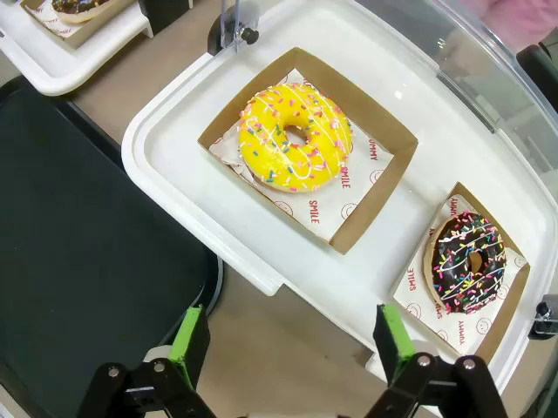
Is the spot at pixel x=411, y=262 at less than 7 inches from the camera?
No
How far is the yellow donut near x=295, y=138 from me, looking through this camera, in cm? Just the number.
25.4
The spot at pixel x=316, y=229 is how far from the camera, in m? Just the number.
0.259
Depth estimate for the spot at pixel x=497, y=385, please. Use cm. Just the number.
24.6
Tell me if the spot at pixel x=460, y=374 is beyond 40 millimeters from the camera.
Yes
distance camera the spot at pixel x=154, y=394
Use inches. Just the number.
3.2
